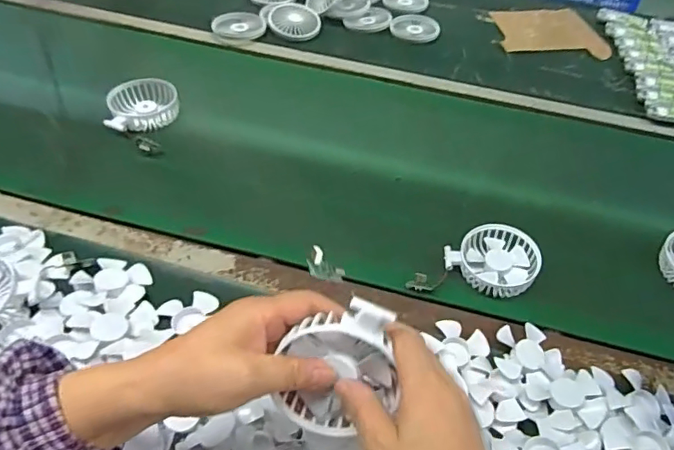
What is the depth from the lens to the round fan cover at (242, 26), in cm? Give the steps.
Edge pixels: (210, 26), (266, 26)
Physical size across the view ≈ 9.8 cm
Apparent size = 266 - 210 = 56 px
Focal length ≈ 530 px
Depth = focal length * physical size / apparent size = 530 * 9.8 / 56 = 92.8 cm
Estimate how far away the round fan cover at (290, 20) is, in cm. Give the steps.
Edge pixels: (266, 22), (322, 22)
Physical size across the view ≈ 9.7 cm
Apparent size = 322 - 266 = 56 px
Depth = focal length * physical size / apparent size = 530 * 9.7 / 56 = 91.8 cm
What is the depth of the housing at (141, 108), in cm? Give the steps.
Edge pixels: (106, 105), (180, 105)
Physical size across the view ≈ 10.3 cm
Apparent size = 180 - 106 = 74 px
Depth = focal length * physical size / apparent size = 530 * 10.3 / 74 = 73.8 cm
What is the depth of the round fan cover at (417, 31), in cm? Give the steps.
Edge pixels: (389, 29), (440, 29)
Physical size across the view ≈ 9.5 cm
Apparent size = 440 - 389 = 51 px
Depth = focal length * physical size / apparent size = 530 * 9.5 / 51 = 98.7 cm
